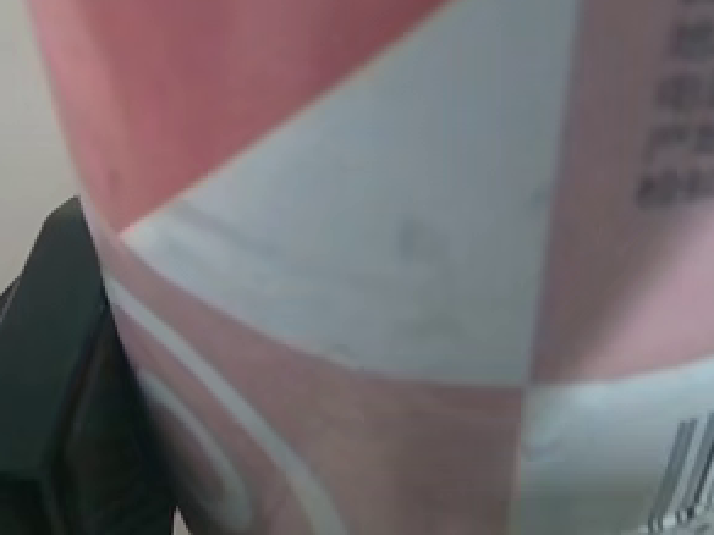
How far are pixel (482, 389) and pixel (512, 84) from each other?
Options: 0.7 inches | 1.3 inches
0.7 inches
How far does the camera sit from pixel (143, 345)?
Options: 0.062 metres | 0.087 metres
0.062 metres
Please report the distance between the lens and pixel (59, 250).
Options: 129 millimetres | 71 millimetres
71 millimetres
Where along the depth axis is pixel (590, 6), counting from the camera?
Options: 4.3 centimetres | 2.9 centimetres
4.3 centimetres
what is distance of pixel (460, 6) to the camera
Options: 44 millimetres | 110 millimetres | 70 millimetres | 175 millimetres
44 millimetres
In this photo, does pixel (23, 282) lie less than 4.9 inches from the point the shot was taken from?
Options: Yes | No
Yes
